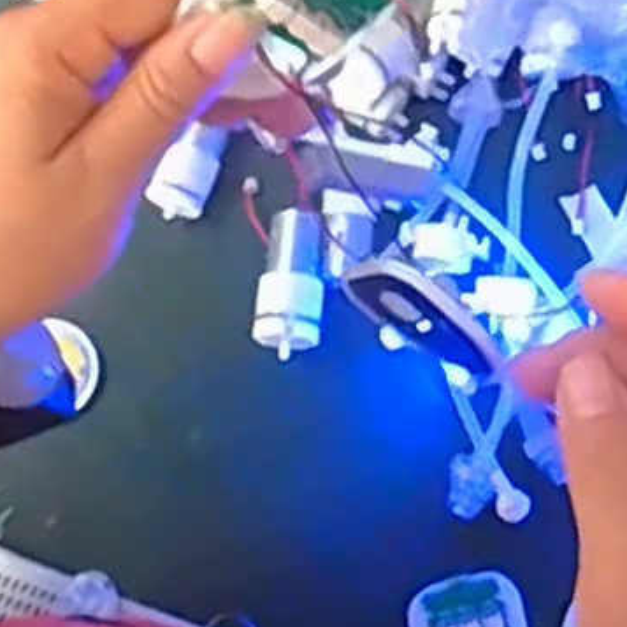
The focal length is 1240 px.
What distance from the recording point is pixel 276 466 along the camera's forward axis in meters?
0.602

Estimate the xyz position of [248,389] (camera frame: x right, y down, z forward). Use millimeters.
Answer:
(-31, 36, 606)

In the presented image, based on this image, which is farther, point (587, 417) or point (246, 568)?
point (246, 568)

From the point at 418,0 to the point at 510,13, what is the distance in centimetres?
4.3

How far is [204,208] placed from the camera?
1.965 ft

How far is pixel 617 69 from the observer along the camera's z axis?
23.01 inches

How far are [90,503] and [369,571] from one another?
0.443 feet

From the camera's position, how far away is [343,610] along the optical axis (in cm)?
58.1

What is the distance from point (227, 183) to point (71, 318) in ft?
0.320

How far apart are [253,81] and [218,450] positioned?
0.957 feet

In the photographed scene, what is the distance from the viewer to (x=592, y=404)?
30.8 centimetres

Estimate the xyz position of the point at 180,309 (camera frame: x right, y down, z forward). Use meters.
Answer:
(-0.064, -0.002, 0.603)

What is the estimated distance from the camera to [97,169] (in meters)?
0.310

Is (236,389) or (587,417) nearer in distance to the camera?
(587,417)

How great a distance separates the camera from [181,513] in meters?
0.598

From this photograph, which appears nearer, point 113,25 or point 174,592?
point 113,25

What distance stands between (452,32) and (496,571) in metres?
0.244

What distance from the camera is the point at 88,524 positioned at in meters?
0.594

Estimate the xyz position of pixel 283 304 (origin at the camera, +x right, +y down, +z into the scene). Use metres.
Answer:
(-0.013, -0.004, 0.567)

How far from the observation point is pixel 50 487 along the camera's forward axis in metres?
0.594

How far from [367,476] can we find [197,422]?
8.6 cm
